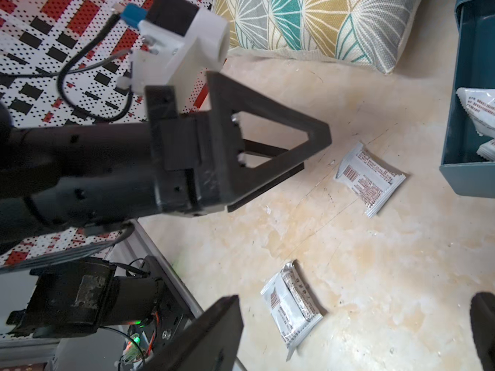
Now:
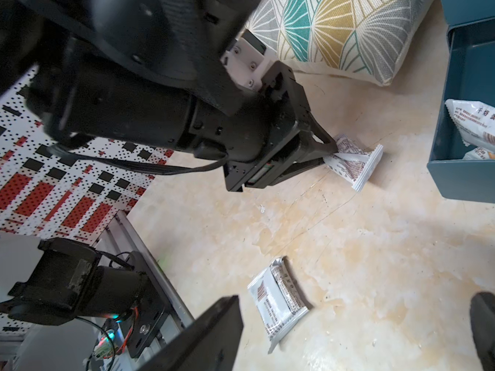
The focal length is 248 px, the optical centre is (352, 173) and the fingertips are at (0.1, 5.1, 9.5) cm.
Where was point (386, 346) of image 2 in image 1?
[404, 353]
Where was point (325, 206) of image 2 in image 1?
[332, 206]
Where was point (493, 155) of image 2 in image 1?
out of view
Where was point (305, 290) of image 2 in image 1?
[318, 295]
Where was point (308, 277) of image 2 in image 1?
[320, 281]
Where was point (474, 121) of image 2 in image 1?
[490, 113]
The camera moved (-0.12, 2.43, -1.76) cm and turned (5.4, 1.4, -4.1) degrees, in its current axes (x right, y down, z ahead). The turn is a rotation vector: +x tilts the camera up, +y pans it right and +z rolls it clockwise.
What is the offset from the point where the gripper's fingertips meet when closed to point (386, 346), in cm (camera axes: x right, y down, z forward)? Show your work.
Same point in image 1: (404, 353)
Lens distortion: small
Without the rotation = (404, 353) rotated by (-5.4, -1.4, 4.1) degrees = (387, 394)
Shift in y = 394 - 346 = 48 px
Pixels from centre = 394 - 173 = 221 px
Depth = (focal length × move down - pixels from centre × move ahead) / shift = (248 × 2.43 - 221 × (-1.76)) / 48 = (602.64 - (-388.96)) / 48 = 991.6 / 48 = 20.7 cm
Right of the camera ≈ 2.9 cm
Down from the camera ≈ 13.5 cm
From the fingertips = (right, down, depth) - fingertips = (2.9, 13.5, 20.7) - (0.1, 5.1, 9.5) = (2.8, 8.4, 11.2) cm
Between the fingers? no
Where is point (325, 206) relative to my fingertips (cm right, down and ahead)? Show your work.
Same point in image 1: (332, 206)
Lens distortion: small
Without the rotation = (332, 206) rotated by (-5.4, -1.4, 4.1) degrees = (322, 228)
Shift in y = 228 - 206 = 22 px
Pixels from centre = 228 - 173 = 55 px
Depth = (focal length × move down - pixels from centre × move ahead) / shift = (248 × 2.43 - 55 × (-1.76)) / 22 = (602.64 - (-96.8)) / 22 = 699.44 / 22 = 31.8 cm
Right of the camera ≈ -3.5 cm
Down from the camera ≈ 3.9 cm
From the fingertips = (right, down, depth) - fingertips = (-3.5, 3.9, 31.8) - (0.1, 5.1, 9.5) = (-3.6, -1.2, 22.3) cm
Between the fingers? no
